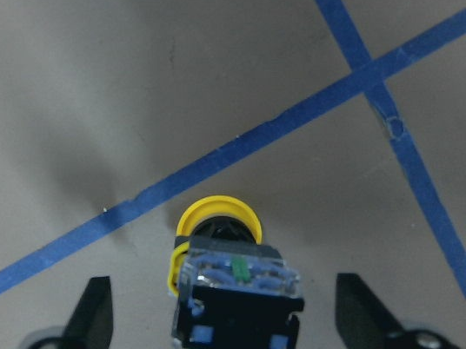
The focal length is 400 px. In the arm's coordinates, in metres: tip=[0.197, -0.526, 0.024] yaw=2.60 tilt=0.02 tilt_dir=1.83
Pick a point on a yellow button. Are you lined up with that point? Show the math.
Yellow button: pixel (217, 219)
Spot straight below the gripper: (215, 254)
Gap right in the picture ≈ -0.001 m
Gap up in the picture ≈ 0.024 m
Picture right, in the arm's axes = (cos(yaw), sin(yaw)) = (cos(2.60), sin(2.60)) = (-0.857, 0.516)
Picture up, in the arm's axes = (-sin(yaw), cos(yaw)) = (-0.516, -0.857)
Move = gap right × picture right + gap up × picture up = -0.001 × (-0.857, 0.516) + 0.024 × (-0.516, -0.857) = (-0.012, -0.021) m
New position = tip + move = (0.197, -0.526) + (-0.012, -0.021) = (0.185, -0.547) m
Length of the move = √((-0.012)² + (-0.021)²) = 0.024 m
Lined up (within 0.02 m)? 0.024 ≥ 0.02, so no
